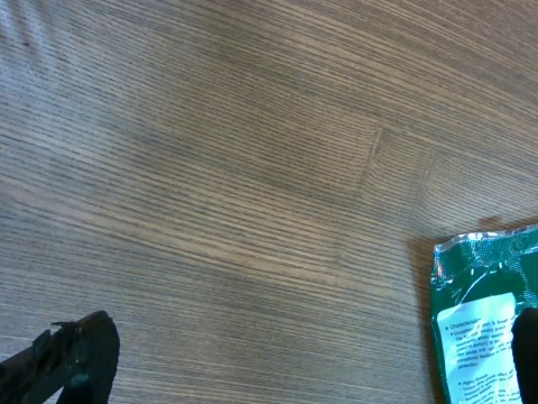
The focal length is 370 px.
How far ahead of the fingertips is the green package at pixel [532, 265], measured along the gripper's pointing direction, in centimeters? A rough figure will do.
12 centimeters
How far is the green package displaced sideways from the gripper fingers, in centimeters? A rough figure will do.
right 13 centimeters
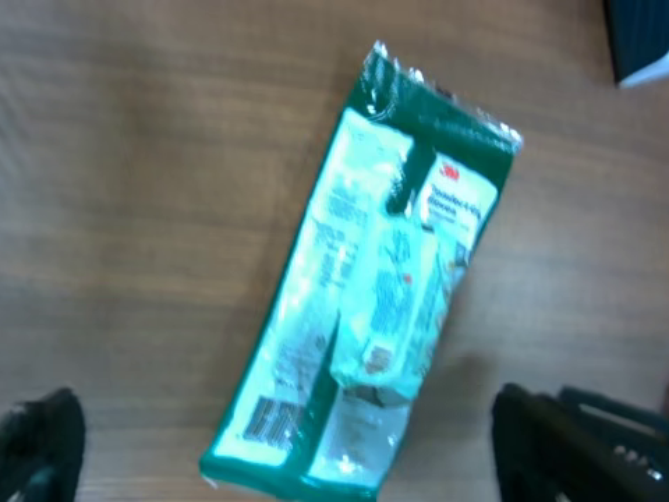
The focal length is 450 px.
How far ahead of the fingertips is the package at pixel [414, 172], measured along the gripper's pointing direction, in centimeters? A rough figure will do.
23 centimeters
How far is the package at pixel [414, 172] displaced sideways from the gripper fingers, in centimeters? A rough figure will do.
right 8 centimeters
